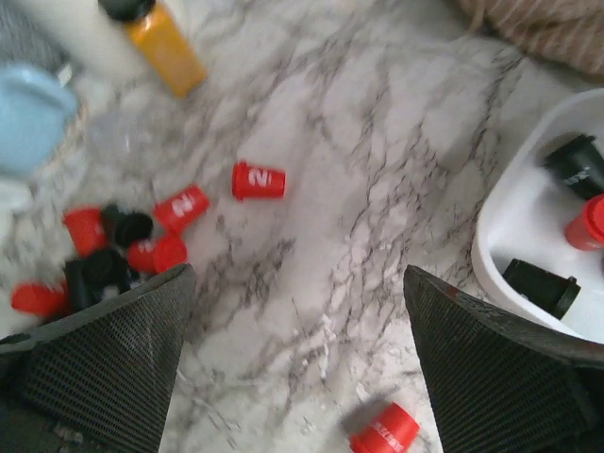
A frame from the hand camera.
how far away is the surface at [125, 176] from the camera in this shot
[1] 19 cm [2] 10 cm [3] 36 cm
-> [3]
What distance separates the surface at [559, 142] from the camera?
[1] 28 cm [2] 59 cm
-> [1]
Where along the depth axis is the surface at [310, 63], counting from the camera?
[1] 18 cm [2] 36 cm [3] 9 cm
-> [2]
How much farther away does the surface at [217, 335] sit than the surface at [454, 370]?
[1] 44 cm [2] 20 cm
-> [2]
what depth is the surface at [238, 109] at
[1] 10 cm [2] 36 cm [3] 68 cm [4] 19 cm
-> [2]
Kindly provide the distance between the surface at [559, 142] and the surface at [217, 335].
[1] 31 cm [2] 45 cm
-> [1]
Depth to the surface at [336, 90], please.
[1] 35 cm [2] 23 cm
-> [1]
